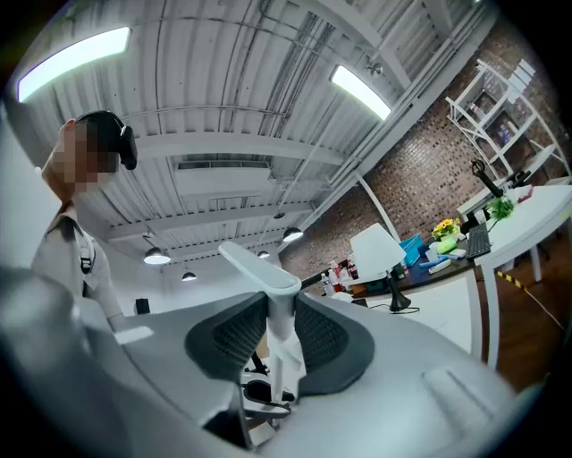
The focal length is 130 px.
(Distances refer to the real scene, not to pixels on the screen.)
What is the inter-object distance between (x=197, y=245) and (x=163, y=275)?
2412 millimetres

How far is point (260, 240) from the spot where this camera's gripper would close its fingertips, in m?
5.016

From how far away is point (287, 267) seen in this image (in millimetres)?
6513

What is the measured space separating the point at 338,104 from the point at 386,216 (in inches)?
88.04

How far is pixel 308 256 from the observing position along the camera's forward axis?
16.279ft

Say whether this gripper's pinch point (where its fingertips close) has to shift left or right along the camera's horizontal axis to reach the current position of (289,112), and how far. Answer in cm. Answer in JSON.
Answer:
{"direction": "right", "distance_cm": 10.4}

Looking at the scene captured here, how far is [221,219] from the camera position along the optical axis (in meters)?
3.006

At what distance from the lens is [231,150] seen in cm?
158.8

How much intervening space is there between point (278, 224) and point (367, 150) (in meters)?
3.847

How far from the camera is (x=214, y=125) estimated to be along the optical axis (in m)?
1.439

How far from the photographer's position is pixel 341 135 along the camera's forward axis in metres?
2.277

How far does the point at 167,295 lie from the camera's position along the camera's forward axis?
4.083 metres

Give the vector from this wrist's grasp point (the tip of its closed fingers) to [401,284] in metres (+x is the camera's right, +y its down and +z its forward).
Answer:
(0.713, 0.299, 0.503)

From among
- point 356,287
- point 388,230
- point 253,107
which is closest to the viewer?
point 356,287

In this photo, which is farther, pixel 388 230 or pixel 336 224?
pixel 336 224

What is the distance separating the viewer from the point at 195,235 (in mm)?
3707

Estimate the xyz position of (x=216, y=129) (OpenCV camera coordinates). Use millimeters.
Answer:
(-883, -1296, 1492)

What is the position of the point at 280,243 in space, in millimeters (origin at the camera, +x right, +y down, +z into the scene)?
(-114, 923, 6790)

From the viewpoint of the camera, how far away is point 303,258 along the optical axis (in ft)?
17.220

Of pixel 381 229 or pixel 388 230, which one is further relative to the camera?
pixel 388 230

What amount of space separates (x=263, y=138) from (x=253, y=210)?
1935 mm

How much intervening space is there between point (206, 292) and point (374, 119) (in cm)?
751.2

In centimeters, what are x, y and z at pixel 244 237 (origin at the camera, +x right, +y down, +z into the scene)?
(-144.5, 45.6, 503.2)

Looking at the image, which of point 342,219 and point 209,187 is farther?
point 342,219

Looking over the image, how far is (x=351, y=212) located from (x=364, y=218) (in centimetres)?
37.5

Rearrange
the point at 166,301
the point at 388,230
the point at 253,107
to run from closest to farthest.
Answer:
1. the point at 253,107
2. the point at 388,230
3. the point at 166,301

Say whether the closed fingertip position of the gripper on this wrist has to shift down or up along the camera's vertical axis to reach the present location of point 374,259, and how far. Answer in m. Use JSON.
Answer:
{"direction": "down", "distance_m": 0.078}
